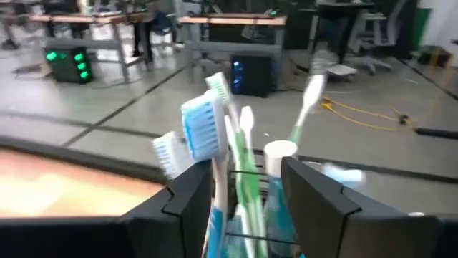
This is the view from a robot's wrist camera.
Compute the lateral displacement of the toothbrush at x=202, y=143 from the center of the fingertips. 0.021 meters to the left
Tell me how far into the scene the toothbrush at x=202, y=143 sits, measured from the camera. 0.097 meters
